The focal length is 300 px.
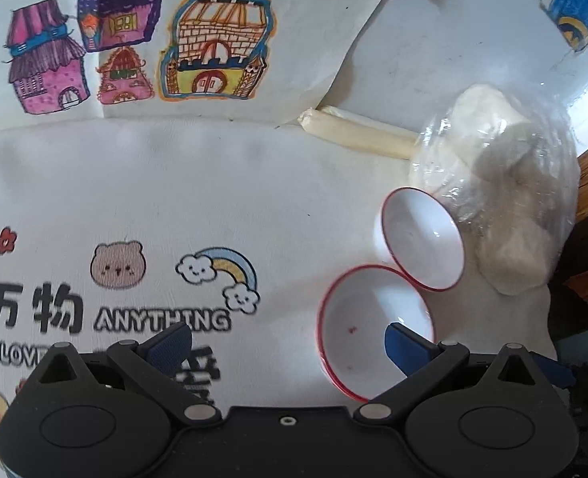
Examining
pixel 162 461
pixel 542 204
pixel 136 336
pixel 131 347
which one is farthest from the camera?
pixel 542 204

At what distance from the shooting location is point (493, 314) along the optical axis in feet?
0.853

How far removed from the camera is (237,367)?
169 millimetres

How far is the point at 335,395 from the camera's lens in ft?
0.591

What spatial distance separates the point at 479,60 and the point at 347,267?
0.239m

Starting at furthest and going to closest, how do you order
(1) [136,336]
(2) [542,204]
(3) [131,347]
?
(2) [542,204] > (1) [136,336] > (3) [131,347]

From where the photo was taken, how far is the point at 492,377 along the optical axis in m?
0.062

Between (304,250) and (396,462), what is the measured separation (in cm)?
18.1

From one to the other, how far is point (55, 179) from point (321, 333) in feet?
0.724

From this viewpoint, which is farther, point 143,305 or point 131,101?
point 131,101

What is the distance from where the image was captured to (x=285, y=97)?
0.778 feet

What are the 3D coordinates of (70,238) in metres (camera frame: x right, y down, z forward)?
(-0.151, -0.003, 0.162)

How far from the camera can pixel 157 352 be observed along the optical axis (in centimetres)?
9.8

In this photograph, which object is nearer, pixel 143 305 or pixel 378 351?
pixel 143 305

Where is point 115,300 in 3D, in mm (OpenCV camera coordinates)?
(-110, 37, 159)

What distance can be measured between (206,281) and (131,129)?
0.145 meters

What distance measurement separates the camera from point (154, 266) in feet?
0.581

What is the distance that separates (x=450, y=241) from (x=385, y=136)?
11.7 cm

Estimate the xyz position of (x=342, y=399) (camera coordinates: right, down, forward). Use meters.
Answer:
(0.033, 0.107, 0.180)

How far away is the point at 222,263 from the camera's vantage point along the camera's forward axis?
194 millimetres

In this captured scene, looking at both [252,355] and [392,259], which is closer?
[252,355]

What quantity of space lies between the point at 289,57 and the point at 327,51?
30 millimetres

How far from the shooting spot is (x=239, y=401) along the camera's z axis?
0.160 m
